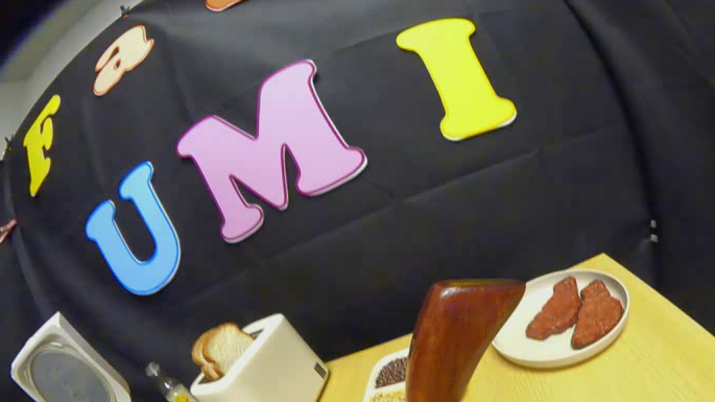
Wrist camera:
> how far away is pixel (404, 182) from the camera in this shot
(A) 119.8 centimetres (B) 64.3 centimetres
B
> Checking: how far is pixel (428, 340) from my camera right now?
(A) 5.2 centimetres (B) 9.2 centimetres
B
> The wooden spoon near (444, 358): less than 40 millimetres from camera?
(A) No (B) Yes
A
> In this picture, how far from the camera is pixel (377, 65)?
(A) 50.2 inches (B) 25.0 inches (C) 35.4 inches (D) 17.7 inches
B
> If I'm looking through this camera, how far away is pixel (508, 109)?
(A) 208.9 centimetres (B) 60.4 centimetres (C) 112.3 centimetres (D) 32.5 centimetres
B
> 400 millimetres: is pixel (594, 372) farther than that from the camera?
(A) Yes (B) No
B
